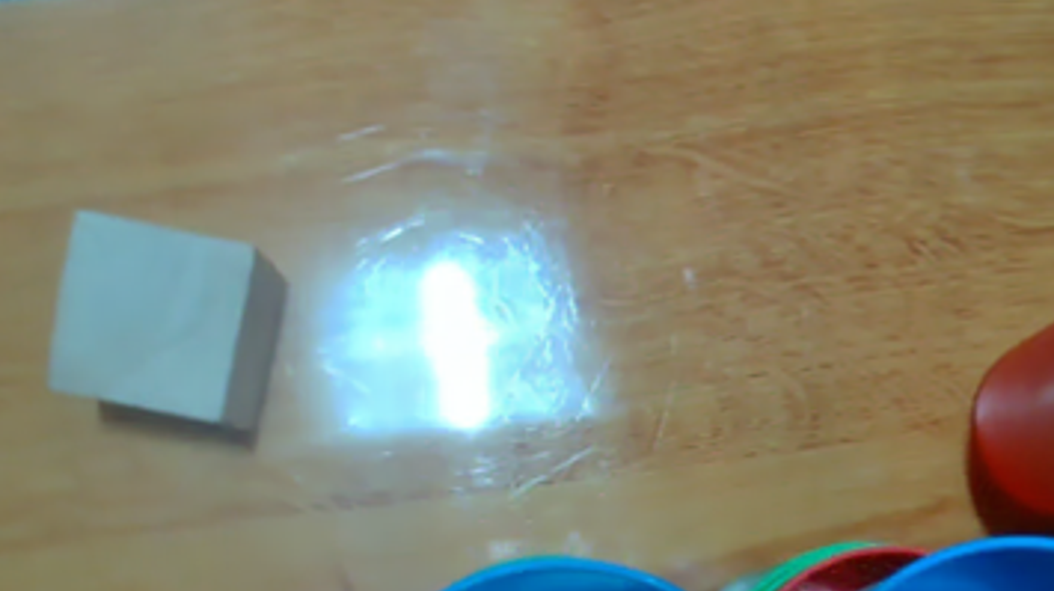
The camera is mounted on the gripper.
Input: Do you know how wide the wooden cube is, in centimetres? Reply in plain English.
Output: 6.0 cm, roughly.
